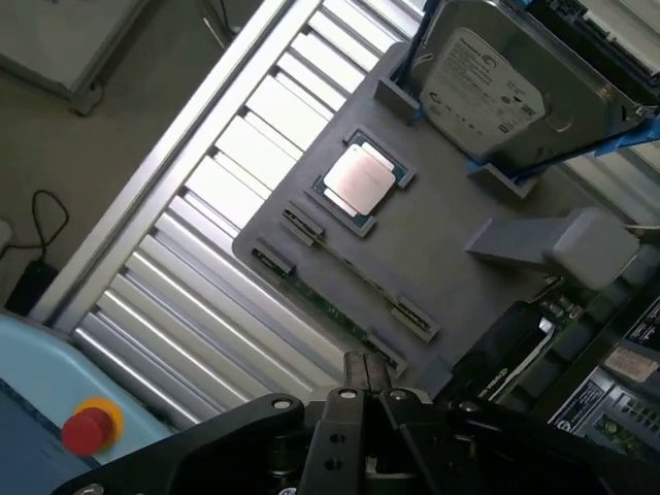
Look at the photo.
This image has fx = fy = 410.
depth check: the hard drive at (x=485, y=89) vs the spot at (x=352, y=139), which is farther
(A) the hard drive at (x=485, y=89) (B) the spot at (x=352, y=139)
B
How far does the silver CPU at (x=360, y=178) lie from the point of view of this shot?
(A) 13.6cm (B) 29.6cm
B
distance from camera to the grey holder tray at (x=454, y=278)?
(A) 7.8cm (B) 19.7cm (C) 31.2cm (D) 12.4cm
C
